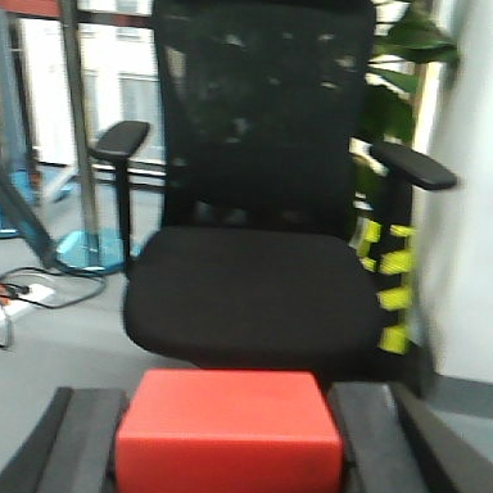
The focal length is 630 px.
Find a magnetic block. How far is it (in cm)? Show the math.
Pixel: (227, 475)
Opposite edges: (117, 476), (340, 476)
Span in the image = 340 − 117 = 223 px
Physical span ≈ 3.1 cm
Depth = focal length × physical span ÷ span in the image = 630 × 3.1 ÷ 223 = 8.8 cm
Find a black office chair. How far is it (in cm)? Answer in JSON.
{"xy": [253, 199], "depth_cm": 154.0}
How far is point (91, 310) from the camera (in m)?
1.892
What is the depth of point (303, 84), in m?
1.381
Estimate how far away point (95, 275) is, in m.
2.080
